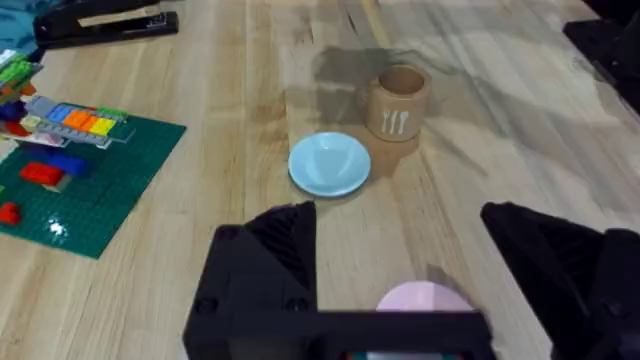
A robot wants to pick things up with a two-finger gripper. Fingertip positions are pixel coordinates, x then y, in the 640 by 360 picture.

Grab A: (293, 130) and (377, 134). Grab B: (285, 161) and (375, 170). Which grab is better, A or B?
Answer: B

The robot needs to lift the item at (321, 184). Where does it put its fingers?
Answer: [[283, 167], [375, 167]]

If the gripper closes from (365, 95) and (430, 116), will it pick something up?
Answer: Yes

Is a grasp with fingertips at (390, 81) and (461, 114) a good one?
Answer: No

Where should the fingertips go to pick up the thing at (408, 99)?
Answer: [[356, 100], [436, 112]]

